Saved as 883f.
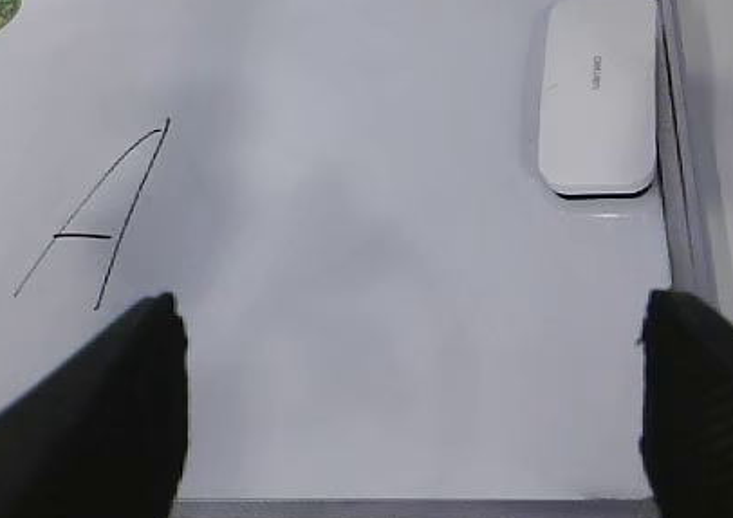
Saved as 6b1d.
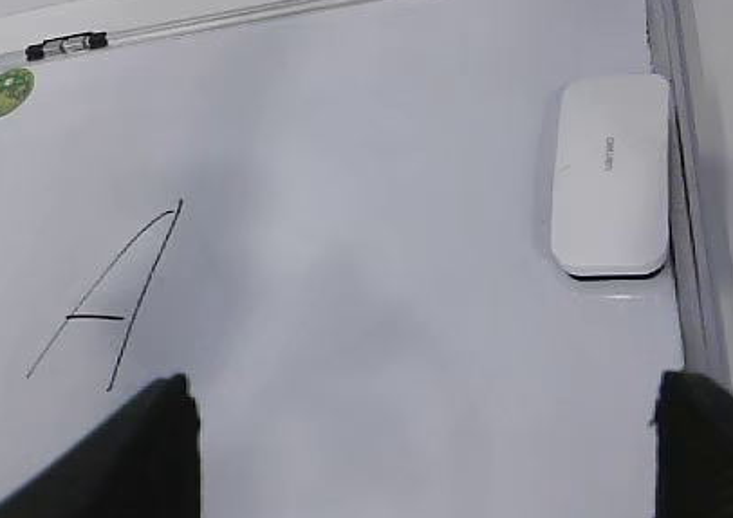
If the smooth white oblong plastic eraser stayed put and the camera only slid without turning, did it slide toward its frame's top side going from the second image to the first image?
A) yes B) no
B
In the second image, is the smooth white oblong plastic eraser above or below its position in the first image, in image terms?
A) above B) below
B
